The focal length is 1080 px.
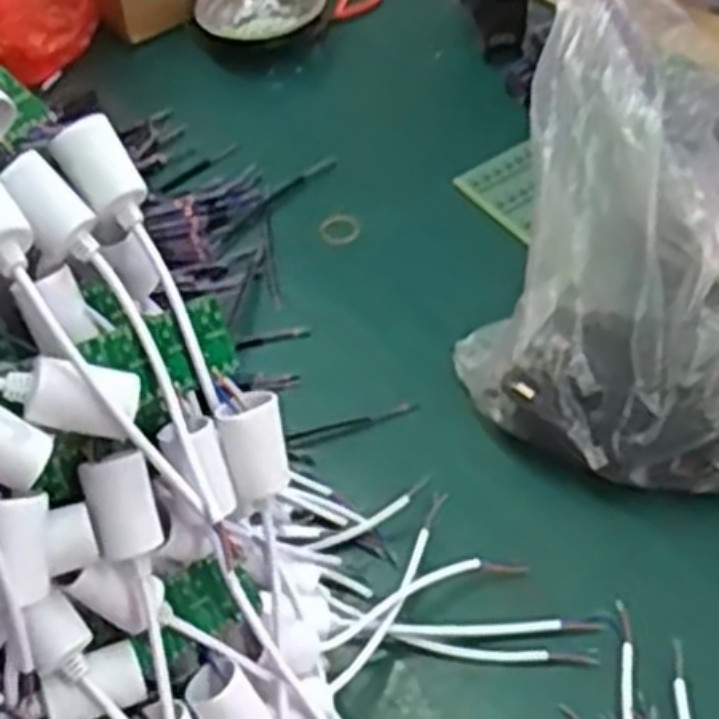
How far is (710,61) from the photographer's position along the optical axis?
74.7cm

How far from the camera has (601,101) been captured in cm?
70.7

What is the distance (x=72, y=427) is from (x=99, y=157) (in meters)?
0.125

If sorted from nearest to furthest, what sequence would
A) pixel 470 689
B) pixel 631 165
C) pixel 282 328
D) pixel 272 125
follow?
pixel 470 689 < pixel 631 165 < pixel 282 328 < pixel 272 125

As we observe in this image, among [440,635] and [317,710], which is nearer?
[317,710]

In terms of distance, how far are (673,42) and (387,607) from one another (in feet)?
1.419

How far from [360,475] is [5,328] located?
0.966 feet

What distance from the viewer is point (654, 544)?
0.697 m

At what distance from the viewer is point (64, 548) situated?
1.517ft

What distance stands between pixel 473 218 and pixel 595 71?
204mm

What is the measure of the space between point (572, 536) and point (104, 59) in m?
0.702

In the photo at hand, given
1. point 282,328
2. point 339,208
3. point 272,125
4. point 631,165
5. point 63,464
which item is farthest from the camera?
point 272,125

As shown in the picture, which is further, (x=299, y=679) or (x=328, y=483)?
(x=328, y=483)

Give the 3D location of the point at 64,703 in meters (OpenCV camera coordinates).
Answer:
(-0.130, 0.151, 0.478)

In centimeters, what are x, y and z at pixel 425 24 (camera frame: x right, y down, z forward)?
(6.8, -34.4, 109.6)

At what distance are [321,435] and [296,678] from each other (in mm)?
239

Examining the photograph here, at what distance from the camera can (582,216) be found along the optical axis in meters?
0.698

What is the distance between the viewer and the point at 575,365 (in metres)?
0.689

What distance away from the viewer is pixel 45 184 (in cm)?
47.6

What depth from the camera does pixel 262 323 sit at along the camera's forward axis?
32.47 inches

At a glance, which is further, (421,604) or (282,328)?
(282,328)

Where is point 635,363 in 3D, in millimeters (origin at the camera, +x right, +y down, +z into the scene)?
(169, 2, 672)

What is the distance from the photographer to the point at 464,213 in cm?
89.5
